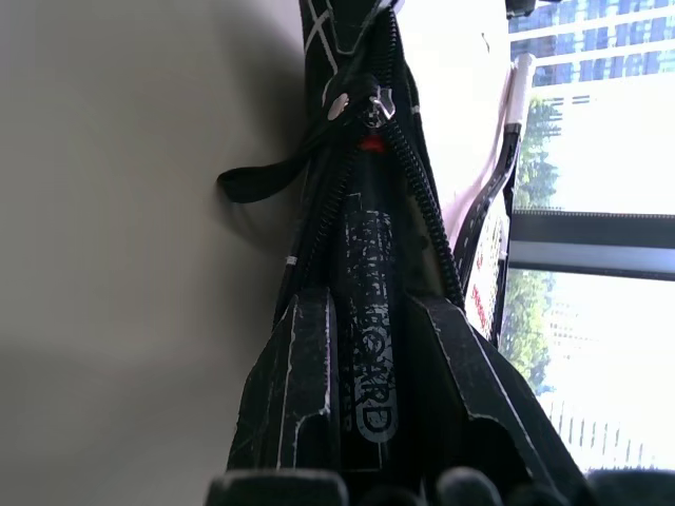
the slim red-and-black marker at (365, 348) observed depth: 8.0 centimeters
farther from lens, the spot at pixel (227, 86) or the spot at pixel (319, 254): The spot at pixel (227, 86)
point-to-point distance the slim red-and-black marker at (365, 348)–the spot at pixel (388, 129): 5.6 centimeters
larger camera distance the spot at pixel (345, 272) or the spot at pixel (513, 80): The spot at pixel (513, 80)
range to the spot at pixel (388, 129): 10.5 centimeters
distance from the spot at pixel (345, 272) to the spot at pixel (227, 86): 7.5 centimeters
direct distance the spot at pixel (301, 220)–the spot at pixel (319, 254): 1.1 centimeters
